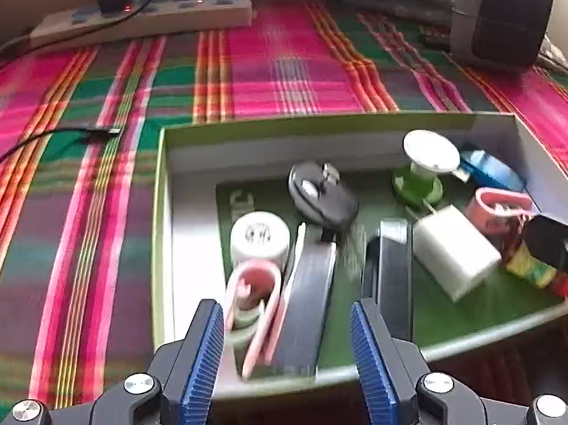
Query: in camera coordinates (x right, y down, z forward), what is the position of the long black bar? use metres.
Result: [0.010, 0.041, 0.165]
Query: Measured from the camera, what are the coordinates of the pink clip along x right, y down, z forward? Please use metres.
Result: [-0.011, 0.044, 0.156]
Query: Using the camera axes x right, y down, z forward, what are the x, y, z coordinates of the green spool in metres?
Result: [0.078, -0.021, 0.212]
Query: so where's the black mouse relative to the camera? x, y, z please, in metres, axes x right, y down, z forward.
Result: [0.020, -0.008, 0.195]
